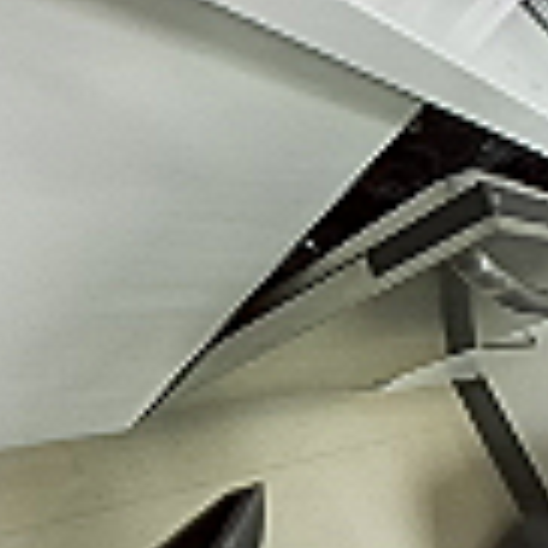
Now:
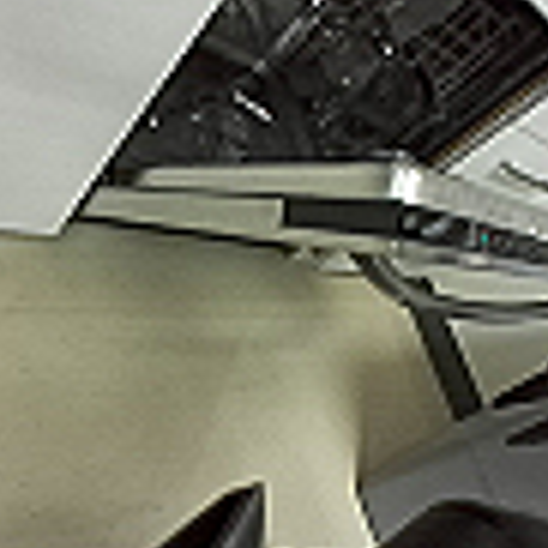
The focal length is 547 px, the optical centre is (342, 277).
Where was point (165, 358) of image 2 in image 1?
hidden
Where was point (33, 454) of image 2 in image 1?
out of view
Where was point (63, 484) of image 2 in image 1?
out of view
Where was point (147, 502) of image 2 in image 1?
out of view
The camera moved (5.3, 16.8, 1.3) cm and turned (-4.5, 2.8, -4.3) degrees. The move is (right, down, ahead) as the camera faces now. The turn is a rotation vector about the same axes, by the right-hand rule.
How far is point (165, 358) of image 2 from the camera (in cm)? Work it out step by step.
Match in image 1: hidden, so can't triangulate
Depth by eye ≈ 106.7 cm
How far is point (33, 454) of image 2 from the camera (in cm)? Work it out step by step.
Match in image 1: out of view, so can't triangulate
Depth by eye ≈ 83.3 cm
